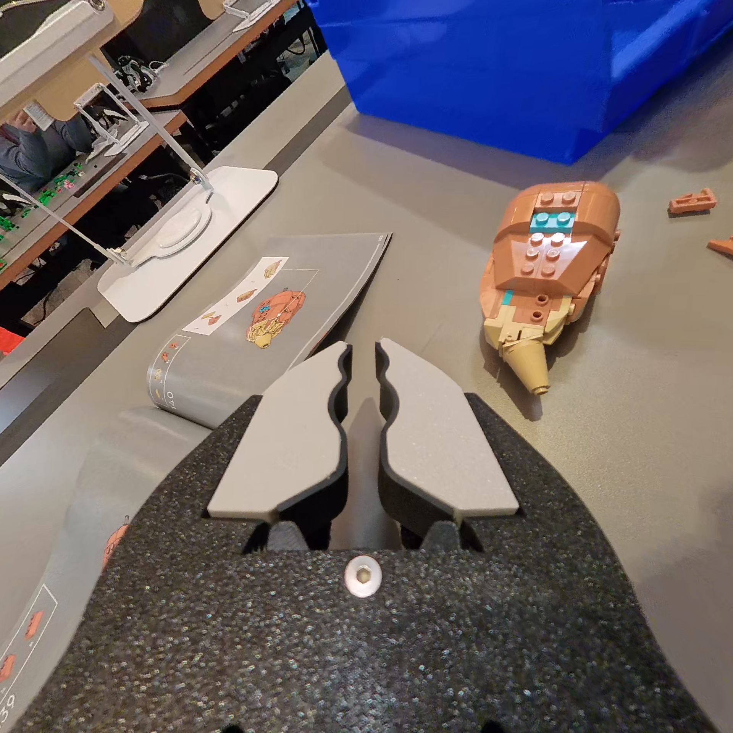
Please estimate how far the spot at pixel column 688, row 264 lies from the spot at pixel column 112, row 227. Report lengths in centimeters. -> My estimate is 188.5cm.
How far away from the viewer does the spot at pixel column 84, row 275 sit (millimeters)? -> About 2445mm from the camera.
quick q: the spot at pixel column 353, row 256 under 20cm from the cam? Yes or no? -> No.
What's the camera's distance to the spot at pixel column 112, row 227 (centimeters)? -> 138.4cm, roughly.
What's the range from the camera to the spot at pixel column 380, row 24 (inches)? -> Approximately 9.0in.
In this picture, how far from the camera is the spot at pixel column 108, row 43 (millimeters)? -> Roughly 1503mm from the viewpoint.
